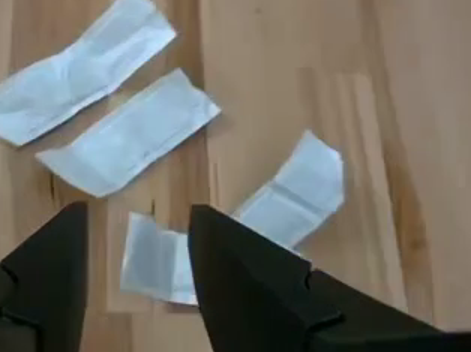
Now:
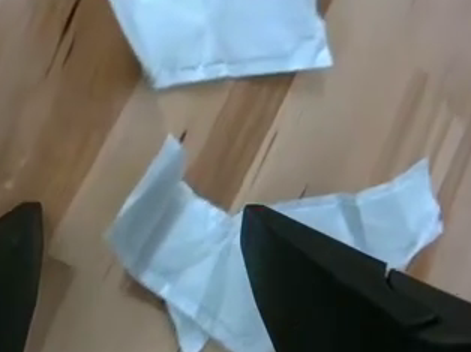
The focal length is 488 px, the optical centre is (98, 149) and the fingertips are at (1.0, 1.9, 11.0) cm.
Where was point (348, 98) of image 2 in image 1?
[256, 117]
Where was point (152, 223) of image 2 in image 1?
[160, 264]
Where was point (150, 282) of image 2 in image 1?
[180, 298]
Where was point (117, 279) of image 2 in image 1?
[161, 307]
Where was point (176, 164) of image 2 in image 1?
[147, 225]
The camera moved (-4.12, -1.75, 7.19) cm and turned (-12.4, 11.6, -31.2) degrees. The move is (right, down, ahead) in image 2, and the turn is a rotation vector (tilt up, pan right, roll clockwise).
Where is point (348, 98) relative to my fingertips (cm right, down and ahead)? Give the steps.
Match in image 1: (256, 117)
Lens distortion: small
With the camera's turn undone = (256, 117) rotated by (12.4, -11.6, 31.2) degrees = (180, 77)
Parallax in x = 180 - 348 = -168 px
Pixels from centre = 180 - 98 = 82 px
Depth = (focal length * move right - pixels from centre * move ahead) / parallax = (488 * (-4.12) - 82 * 7.19) / (-168) = (-2010.56 - 589.58) / (-168) = -2600.14 / (-168) = 15.5 cm
Right of the camera = (x - centre x) * depth / focal length = (348 - 98) * 15.5 / 488 = 7.9 cm
Down from the camera = (y - centre y) * depth / focal length = (98 - 149) * 15.5 / 488 = -1.6 cm
From the fingertips = (right, down, depth) - fingertips = (7.9, -1.6, 15.5) - (1.0, 1.9, 11.0) = (6.9, -3.5, 4.5) cm
Is that point where the fingertips would close? no
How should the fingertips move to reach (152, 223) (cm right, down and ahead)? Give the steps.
Match in image 1: (160, 264)
Lens distortion: small
With the camera's turn undone = (160, 264) rotated by (12.4, -11.6, 31.2) degrees = (26, 150)
Parallax in x = 26 - 152 = -126 px
Pixels from centre = 26 - 98 = -72 px
Depth = (focal length * move right - pixels from centre * move ahead) / parallax = (488 * (-4.12) - (-72) * 7.19) / (-126) = (-2010.56 - (-517.68)) / (-126) = -1492.88 / (-126) = 11.8 cm
Right of the camera = (x - centre x) * depth / focal length = (152 - 98) * 11.8 / 488 = 1.3 cm
Down from the camera = (y - centre y) * depth / focal length = (223 - 149) * 11.8 / 488 = 1.8 cm
From the fingertips = (right, down, depth) - fingertips = (1.3, 1.8, 11.8) - (1.0, 1.9, 11.0) = (0.3, -0.1, 0.8) cm
Is that point where the fingertips would close? maybe
